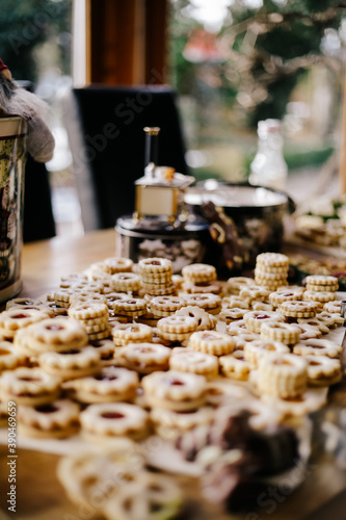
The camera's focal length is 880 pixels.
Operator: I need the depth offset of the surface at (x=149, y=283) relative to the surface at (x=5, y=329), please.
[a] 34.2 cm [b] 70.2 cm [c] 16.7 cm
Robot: [c] 16.7 cm
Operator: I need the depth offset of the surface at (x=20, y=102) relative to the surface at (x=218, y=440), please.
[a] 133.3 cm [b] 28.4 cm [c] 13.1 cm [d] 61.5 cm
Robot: [b] 28.4 cm
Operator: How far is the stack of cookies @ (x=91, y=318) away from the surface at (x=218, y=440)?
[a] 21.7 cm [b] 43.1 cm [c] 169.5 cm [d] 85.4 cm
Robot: [a] 21.7 cm
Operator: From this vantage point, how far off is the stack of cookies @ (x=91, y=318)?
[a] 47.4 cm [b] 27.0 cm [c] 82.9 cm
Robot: [c] 82.9 cm
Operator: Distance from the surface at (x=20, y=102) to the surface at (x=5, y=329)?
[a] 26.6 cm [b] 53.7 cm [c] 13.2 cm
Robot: [a] 26.6 cm
